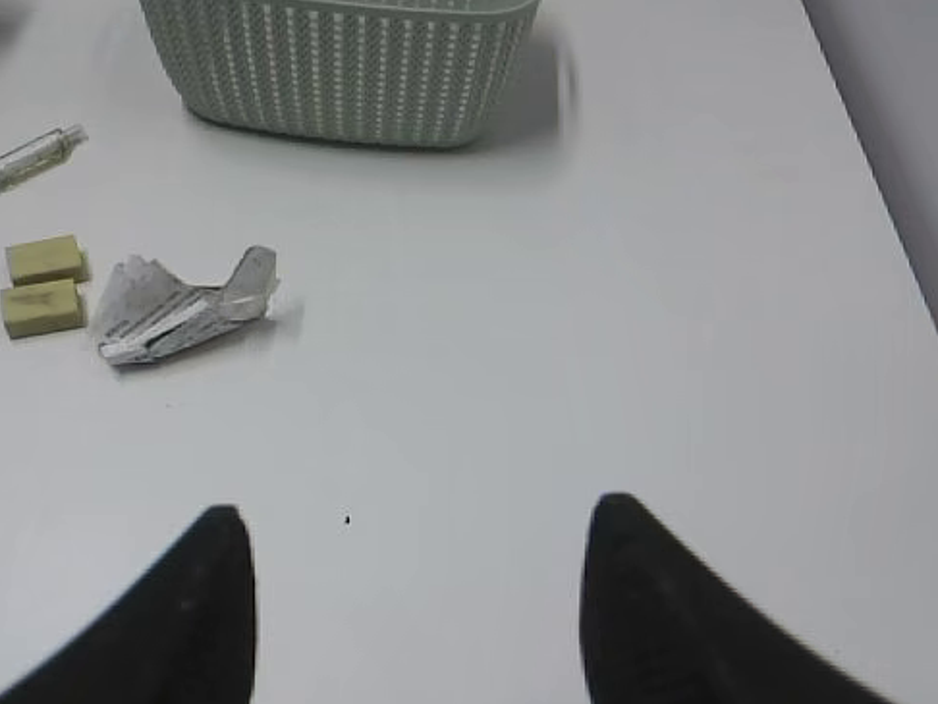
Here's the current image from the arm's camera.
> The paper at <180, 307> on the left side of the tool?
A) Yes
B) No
A) Yes
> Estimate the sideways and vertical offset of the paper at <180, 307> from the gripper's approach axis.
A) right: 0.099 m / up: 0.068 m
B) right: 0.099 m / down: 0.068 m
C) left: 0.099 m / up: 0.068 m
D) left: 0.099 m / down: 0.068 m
D) left: 0.099 m / down: 0.068 m
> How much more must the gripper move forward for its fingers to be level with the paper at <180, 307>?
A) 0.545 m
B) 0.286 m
B) 0.286 m
